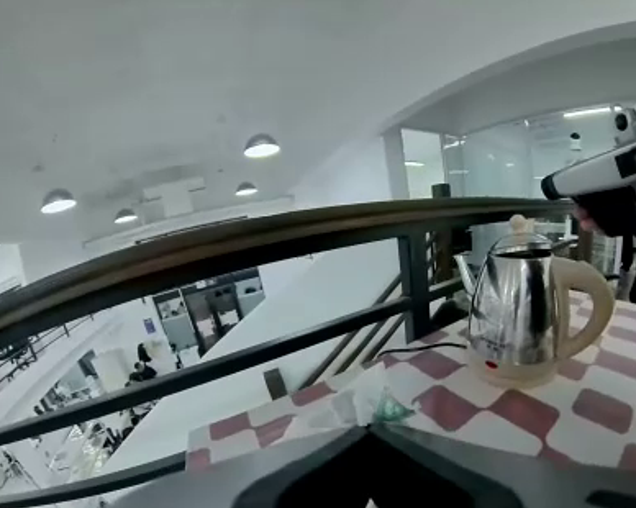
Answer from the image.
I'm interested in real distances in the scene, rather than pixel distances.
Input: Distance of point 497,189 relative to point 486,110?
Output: Approximately 1.31 m
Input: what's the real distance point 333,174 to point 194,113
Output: Approximately 2.65 m
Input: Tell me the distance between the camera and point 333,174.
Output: Approximately 4.76 m
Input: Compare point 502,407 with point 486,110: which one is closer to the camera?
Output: Point 502,407
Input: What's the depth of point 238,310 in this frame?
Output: Approximately 7.30 m
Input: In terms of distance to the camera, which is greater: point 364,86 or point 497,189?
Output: Point 497,189
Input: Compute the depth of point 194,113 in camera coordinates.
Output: Approximately 3.89 m
